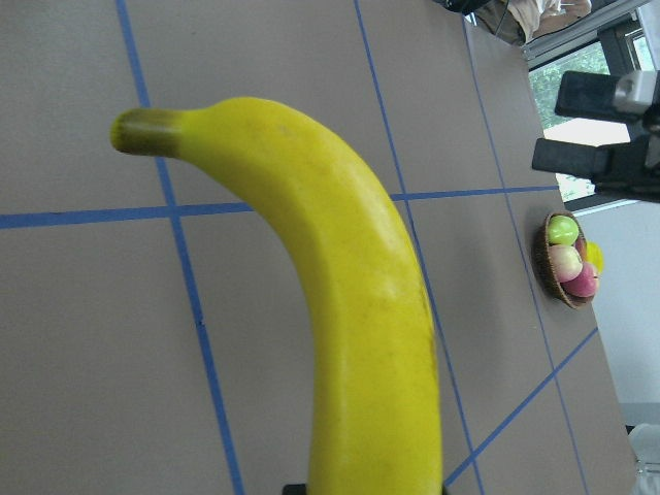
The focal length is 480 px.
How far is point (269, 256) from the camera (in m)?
0.505
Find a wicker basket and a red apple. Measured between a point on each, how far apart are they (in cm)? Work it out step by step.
Wicker basket: pixel (541, 246), depth ~ 107.4 cm
Red apple: pixel (583, 286), depth ~ 109.5 cm
Difference in the image plane ~ 13.7 cm
Depth difference = 109.5 - 107.4 = 2.1 cm
Distance = sqrt(difference in the image plane**2 + depth difference**2) = sqrt(13.7**2 + 2.1**2) = 13.9 cm
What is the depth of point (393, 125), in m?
0.746
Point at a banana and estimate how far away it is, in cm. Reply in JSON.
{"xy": [376, 446], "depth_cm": 11.9}
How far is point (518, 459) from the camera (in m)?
0.812
